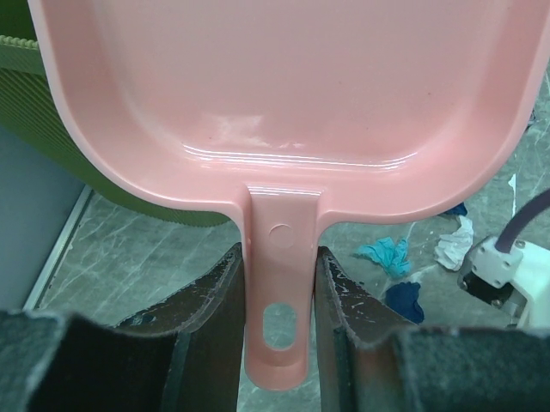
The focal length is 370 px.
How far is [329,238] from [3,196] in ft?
1.110

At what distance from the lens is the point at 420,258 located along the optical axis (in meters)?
0.423

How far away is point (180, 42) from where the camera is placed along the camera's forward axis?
0.127 m

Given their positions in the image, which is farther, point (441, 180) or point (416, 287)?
point (416, 287)

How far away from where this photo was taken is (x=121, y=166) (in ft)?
0.413

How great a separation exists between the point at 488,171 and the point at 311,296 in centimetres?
7.3

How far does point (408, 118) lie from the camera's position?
4.96 inches

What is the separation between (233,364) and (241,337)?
0.013 metres

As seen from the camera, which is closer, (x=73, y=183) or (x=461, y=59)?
(x=461, y=59)

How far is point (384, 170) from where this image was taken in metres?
0.132

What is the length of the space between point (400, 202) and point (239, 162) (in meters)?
0.060

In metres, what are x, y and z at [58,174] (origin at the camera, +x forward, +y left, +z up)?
(0.438, 0.246, 0.036)

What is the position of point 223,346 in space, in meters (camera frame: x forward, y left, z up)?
(0.093, 0.013, -0.035)

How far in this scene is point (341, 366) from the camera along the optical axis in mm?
60

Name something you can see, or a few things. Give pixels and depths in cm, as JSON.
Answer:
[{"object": "pink dustpan", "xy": [297, 86], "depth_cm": 12.8}]

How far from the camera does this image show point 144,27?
0.411 feet

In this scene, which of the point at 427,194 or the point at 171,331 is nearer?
the point at 171,331

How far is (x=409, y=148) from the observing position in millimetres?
130
